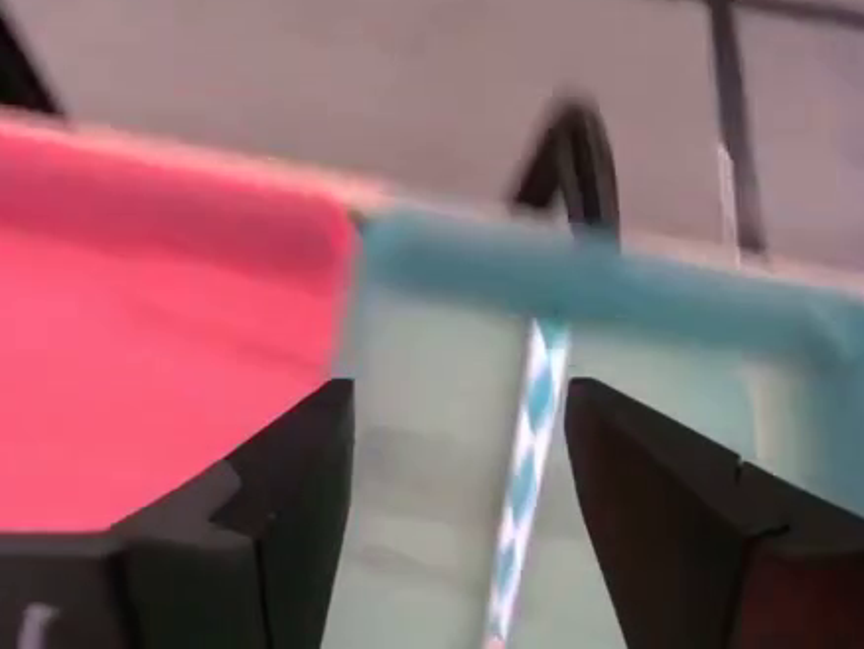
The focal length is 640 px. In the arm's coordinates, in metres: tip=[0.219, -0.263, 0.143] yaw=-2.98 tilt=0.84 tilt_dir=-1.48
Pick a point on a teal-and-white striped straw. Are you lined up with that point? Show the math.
Teal-and-white striped straw: pixel (549, 332)
Spot straight below the gripper: (401, 526)
Offset right in the picture ≈ 0.062 m
Offset up in the picture ≈ 0.078 m
Picture right, in the arm's axes = (cos(yaw), sin(yaw)) = (cos(-2.98), sin(-2.98)) = (-0.987, -0.161)
Picture up, in the arm's axes = (-sin(yaw), cos(yaw)) = (0.161, -0.987)
Move = offset right × picture right + offset up × picture up = 0.062 × (-0.987, -0.161) + 0.078 × (0.161, -0.987) = (-0.049, -0.087) m
Goal = tip + move = (0.219, -0.263) + (-0.049, -0.087) = (0.170, -0.350) m
Distance to move = √((-0.049)² + (-0.087)²) = 0.100 m
Lined up (within 0.02 m)? 0.100 ≥ 0.02, so no
